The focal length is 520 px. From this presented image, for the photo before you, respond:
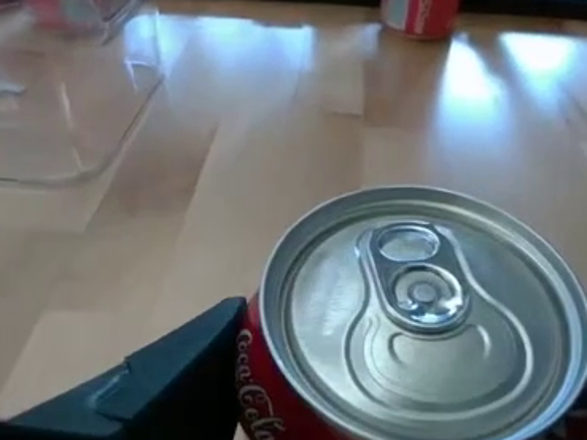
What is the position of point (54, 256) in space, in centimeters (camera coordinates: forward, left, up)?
(25.0, 11.1, -1.7)

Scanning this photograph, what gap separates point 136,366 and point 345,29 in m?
0.40

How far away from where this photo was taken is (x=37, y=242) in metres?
0.26

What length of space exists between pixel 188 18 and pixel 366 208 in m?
0.40

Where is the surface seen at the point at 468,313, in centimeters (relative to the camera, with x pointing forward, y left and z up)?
(8.1, -2.8, -1.5)

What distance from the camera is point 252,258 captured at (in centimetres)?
24.7

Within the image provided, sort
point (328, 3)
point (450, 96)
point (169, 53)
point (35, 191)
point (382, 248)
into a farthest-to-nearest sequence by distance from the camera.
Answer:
point (328, 3), point (169, 53), point (450, 96), point (35, 191), point (382, 248)

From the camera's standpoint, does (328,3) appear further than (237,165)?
Yes

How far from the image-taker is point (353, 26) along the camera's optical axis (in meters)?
0.43

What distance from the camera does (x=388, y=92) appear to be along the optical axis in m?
0.36

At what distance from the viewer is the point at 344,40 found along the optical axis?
1.351 feet

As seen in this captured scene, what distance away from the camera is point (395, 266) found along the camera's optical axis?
0.09 m

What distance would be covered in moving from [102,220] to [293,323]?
0.21m

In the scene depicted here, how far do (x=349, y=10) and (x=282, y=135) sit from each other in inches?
7.76

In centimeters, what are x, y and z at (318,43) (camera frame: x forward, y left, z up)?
(40.9, -2.1, 13.9)

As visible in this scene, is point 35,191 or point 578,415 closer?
point 578,415

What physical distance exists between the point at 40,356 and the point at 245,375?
158 millimetres

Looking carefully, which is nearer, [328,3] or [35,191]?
[35,191]

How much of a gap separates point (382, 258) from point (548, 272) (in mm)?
29

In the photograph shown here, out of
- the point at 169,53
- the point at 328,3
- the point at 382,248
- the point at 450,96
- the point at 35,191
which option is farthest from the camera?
the point at 328,3

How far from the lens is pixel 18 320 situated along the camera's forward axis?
22.5cm

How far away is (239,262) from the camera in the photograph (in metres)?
0.25

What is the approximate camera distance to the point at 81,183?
289 mm
